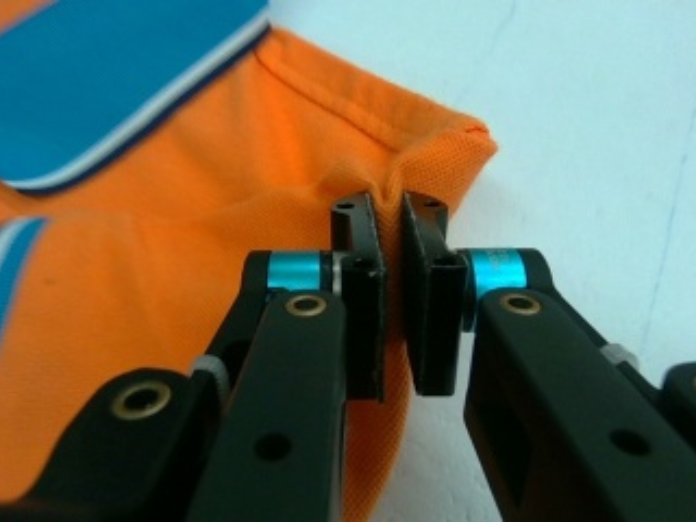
the point at (453, 466) → the shirt at pixel (216, 196) length = 9.8 centimeters
lens-to-shirt at pixel (216, 196) distance = 14.3 centimeters
closer: the point at (453, 466) or the point at (492, 57) = the point at (453, 466)
the point at (388, 333) camera range = 9.9 centimeters
the point at (116, 238) depth estimate = 12.7 centimeters
